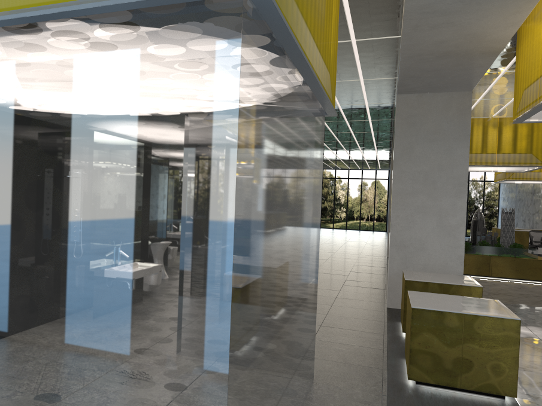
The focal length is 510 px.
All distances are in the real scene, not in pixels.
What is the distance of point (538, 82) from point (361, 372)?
5083 mm

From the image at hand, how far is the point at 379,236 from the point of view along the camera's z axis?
44.8 meters

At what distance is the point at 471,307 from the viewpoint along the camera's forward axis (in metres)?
8.29

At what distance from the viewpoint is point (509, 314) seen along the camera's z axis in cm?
798

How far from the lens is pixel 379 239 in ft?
134

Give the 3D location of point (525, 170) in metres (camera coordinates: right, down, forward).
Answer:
(9.51, -1.27, 22.87)

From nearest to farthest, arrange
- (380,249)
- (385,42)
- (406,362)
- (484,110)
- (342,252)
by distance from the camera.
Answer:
(406,362)
(385,42)
(484,110)
(342,252)
(380,249)

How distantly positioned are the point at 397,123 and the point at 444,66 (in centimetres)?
286

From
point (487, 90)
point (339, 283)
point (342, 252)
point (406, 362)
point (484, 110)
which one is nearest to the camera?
point (406, 362)

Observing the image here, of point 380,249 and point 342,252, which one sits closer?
point 342,252

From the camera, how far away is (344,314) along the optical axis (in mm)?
12683

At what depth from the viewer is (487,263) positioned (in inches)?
842

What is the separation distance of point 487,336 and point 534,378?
191cm

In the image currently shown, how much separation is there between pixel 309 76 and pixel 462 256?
955cm

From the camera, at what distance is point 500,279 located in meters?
21.4

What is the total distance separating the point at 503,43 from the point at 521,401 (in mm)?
5687

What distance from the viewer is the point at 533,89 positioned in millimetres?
9048

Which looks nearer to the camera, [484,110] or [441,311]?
[441,311]

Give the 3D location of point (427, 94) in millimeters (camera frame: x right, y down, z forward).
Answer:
(3678, -2658, 13829)

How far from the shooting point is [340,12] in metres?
9.47

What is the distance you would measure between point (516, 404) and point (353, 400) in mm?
2223

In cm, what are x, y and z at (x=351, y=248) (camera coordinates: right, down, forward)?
(436, 263, 3142)

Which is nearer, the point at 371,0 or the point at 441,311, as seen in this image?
the point at 441,311
